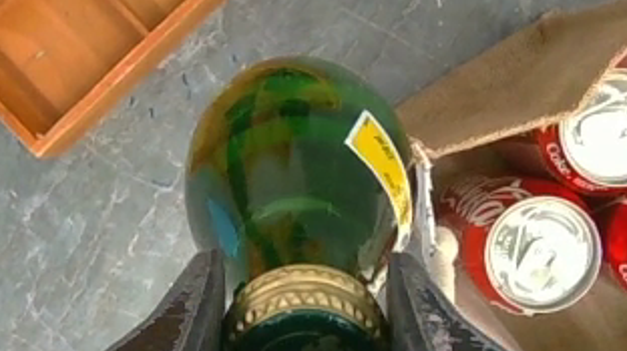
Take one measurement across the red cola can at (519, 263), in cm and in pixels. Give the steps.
Real span ≈ 6.3 cm
Opposite edges: (519, 177), (519, 313)
Apparent span = 313 - 177 = 136 px
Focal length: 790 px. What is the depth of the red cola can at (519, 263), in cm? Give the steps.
Distance from the camera = focal length · real span / apparent span = 790 · 6.3 / 136 = 36.6 cm
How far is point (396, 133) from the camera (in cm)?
20.6
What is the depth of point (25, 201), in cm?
46.8
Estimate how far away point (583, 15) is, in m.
0.409
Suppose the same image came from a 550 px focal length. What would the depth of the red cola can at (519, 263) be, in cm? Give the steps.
Distance from the camera = focal length · real span / apparent span = 550 · 6.3 / 136 = 25.5 cm
